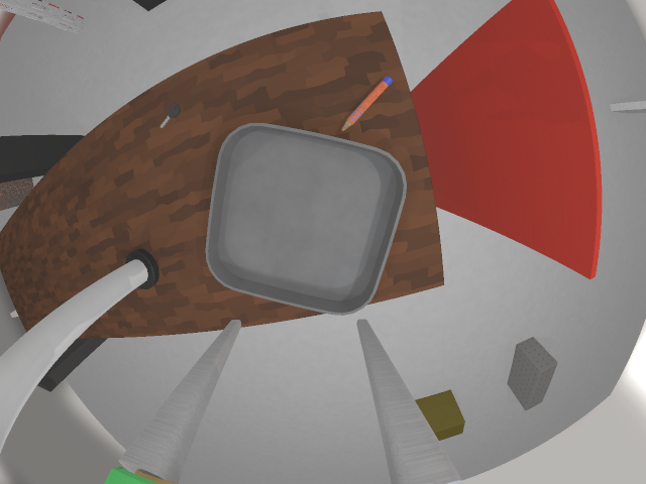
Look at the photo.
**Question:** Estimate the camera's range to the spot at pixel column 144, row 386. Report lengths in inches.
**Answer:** It's 72.7 inches away.

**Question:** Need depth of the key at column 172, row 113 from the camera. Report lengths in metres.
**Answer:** It's roughly 0.383 metres from the lens.

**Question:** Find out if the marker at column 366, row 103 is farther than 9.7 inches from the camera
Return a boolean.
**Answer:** true

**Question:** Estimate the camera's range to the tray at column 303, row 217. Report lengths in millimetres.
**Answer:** Roughly 431 millimetres.

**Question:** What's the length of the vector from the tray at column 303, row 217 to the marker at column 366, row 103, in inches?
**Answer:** Best guess: 8.5 inches.

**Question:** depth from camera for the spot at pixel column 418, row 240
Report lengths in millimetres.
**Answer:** It's 437 millimetres away.

